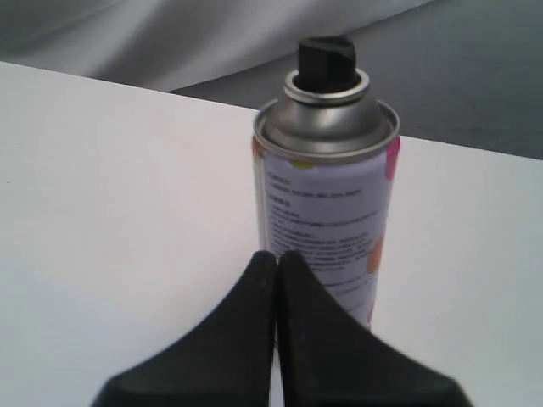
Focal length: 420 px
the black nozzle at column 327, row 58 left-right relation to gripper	Right.
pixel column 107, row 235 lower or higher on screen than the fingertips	Higher.
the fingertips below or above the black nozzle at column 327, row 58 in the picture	Below.
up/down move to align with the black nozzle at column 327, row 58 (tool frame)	6.5 cm up.
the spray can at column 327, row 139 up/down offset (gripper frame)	3.8 cm up.
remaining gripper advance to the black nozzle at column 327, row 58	4.9 cm.
